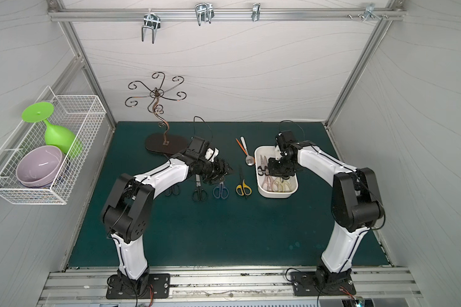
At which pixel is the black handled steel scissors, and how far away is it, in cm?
(200, 194), 96.0 cm
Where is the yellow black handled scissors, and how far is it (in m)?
(243, 189), 0.977 m
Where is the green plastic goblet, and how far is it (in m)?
(56, 135), 0.646 m
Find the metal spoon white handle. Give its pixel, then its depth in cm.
(249, 159), 108.7 cm
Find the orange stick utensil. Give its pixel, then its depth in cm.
(238, 142), 116.2 cm
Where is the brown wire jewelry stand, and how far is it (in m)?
(165, 142), 1.127 m
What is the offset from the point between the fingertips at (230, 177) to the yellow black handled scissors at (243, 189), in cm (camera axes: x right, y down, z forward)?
6.3, 6.2, 8.0
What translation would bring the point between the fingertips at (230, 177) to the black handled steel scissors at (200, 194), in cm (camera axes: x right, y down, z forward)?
-12.1, 8.0, 6.3
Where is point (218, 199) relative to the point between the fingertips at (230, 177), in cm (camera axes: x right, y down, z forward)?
-4.3, 10.3, 6.0
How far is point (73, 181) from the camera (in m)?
0.633
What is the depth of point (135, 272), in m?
0.624
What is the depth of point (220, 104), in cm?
118.4
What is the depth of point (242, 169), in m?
1.061
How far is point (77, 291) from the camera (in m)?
0.745
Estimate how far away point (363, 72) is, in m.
1.003
